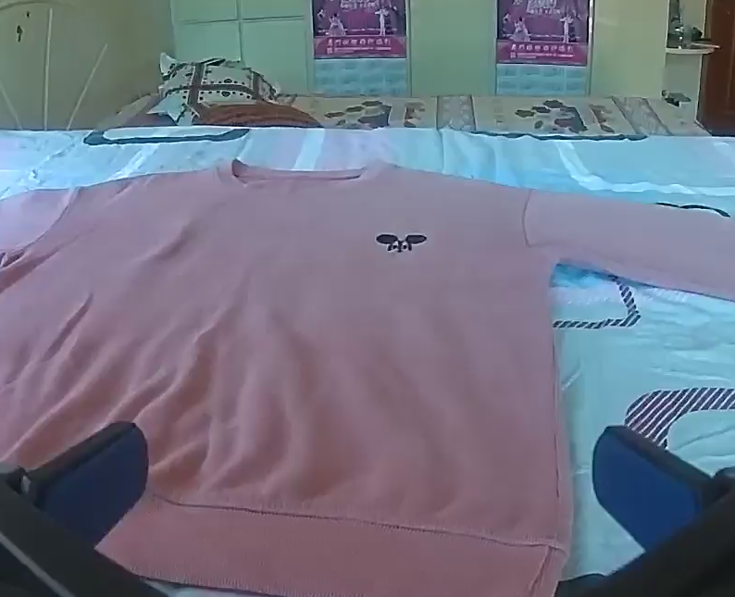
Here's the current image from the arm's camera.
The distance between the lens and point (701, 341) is 47 cm.
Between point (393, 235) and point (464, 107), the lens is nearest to point (393, 235).
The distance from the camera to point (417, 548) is 32 cm.
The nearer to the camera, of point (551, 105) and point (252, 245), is point (252, 245).
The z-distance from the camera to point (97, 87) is 204 cm.
